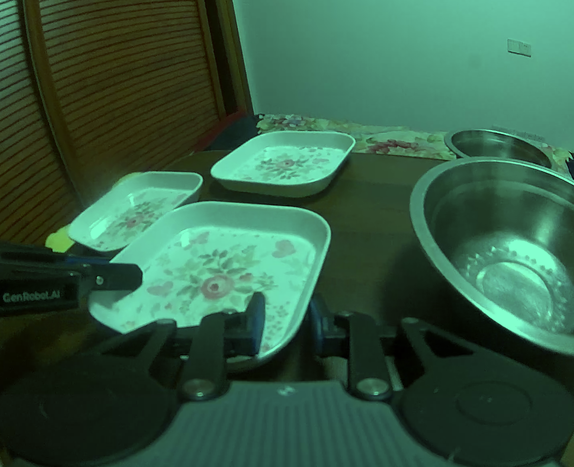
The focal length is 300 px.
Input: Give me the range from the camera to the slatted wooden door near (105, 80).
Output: 0.66m.
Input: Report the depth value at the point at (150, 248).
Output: 0.20m.
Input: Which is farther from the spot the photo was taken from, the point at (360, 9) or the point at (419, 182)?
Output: The point at (360, 9).
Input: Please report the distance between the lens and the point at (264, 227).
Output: 0.21m.
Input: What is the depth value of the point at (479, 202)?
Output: 0.19m.
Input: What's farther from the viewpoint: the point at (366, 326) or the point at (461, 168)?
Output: The point at (461, 168).
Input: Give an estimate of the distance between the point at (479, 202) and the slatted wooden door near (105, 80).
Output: 0.93m.
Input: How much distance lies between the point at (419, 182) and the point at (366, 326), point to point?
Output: 0.12m.
